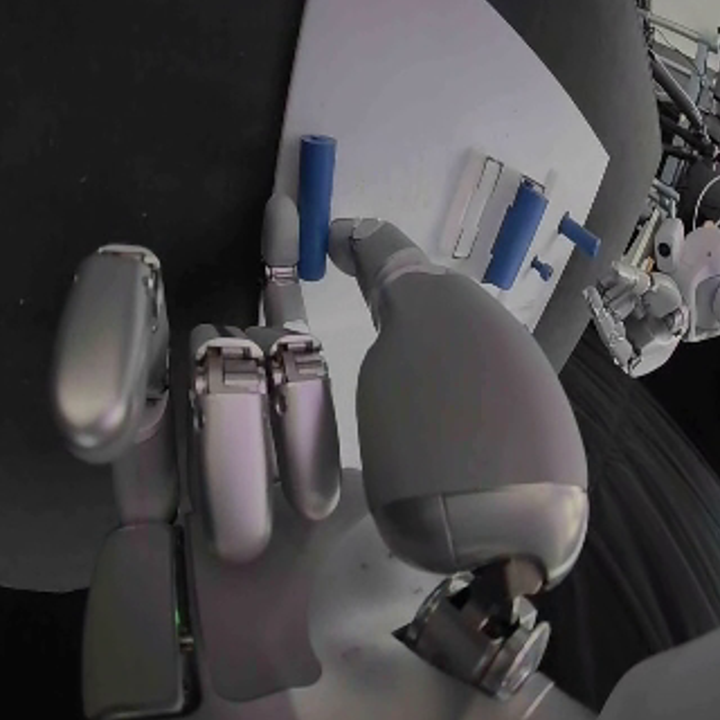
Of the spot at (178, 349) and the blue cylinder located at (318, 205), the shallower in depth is the blue cylinder located at (318, 205).
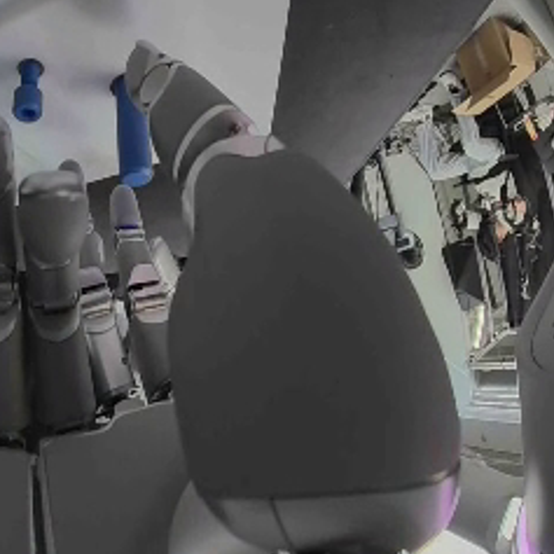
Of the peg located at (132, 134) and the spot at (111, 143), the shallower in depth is the peg located at (132, 134).
